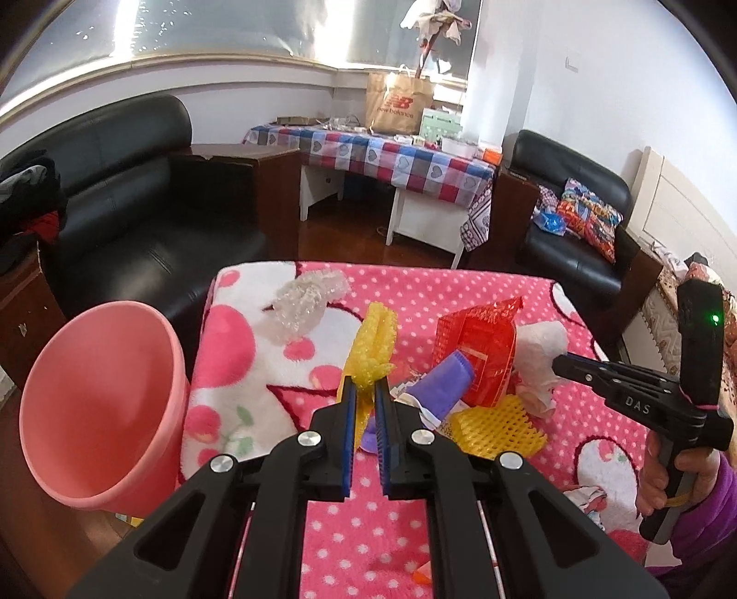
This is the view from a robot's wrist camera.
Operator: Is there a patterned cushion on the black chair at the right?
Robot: Yes, a colourful one.
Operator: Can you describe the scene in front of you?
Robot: I see a living room with black leather seats, a table under a checked cloth by the window, and a surface in front of me covered with a pink dotted cloth. Crumpled packaging in several colours lies on the pink cloth, with a pink tub to its left. At the right, a person's hand holds a black device marked DAS.
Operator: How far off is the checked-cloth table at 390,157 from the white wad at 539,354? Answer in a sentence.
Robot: The segment joining the white wad at 539,354 and the checked-cloth table at 390,157 has a length of 116.1 cm.
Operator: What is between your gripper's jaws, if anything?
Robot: A piece of yellow netted packaging.
